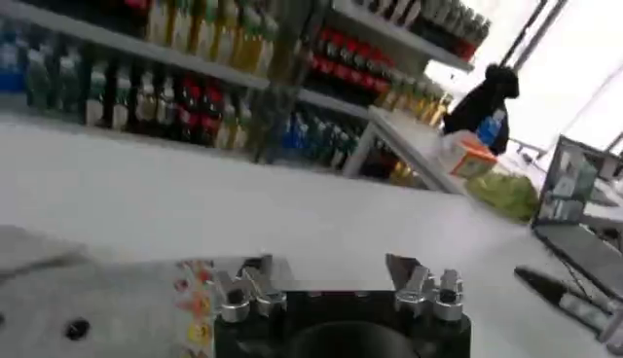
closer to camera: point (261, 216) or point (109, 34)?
Point (261, 216).
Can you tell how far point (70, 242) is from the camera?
28.9cm.
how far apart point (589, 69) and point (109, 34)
343.4cm.
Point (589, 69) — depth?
267.3cm.
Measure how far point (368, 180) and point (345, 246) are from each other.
126.5cm.
